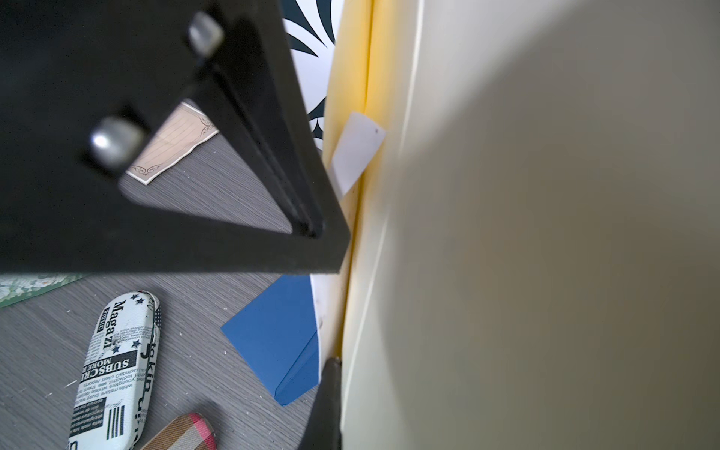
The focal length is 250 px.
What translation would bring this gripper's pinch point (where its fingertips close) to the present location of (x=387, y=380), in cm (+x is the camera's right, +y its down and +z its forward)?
(1.1, -0.9, -2.2)

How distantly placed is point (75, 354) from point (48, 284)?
0.317 feet

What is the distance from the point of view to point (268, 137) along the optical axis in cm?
6.3

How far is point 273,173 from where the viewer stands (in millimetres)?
72

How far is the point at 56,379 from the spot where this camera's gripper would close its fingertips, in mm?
378

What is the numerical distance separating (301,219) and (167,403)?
33.8 centimetres

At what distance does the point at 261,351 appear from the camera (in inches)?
13.08

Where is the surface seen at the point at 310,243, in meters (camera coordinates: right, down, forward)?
(-0.011, 0.004, 0.072)

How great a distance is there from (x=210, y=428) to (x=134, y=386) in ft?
0.287

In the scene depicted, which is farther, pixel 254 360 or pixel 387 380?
pixel 254 360

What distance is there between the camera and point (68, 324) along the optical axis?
0.300 meters

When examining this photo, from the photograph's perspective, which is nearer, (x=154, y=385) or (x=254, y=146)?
(x=254, y=146)

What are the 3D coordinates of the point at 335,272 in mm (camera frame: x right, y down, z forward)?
(-4, 14, 86)

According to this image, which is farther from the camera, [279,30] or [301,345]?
[301,345]

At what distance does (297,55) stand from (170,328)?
48.0 centimetres

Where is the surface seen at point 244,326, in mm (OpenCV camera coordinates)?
(-139, 126, 344)

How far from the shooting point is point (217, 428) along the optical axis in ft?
0.934

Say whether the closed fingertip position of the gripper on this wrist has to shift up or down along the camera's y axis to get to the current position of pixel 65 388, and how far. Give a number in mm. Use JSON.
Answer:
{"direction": "down", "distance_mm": 112}

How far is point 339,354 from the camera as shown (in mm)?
87

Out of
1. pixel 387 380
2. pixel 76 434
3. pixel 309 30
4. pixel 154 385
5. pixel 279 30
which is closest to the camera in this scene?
pixel 279 30

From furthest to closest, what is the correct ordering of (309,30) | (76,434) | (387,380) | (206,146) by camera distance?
(206,146), (309,30), (76,434), (387,380)

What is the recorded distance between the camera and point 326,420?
64 millimetres

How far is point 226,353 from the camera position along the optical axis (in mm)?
325

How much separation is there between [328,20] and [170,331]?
50.2 cm

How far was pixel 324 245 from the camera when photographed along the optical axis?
0.078 metres

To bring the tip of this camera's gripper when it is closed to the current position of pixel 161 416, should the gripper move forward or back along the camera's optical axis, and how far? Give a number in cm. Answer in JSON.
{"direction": "forward", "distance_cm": 18.4}
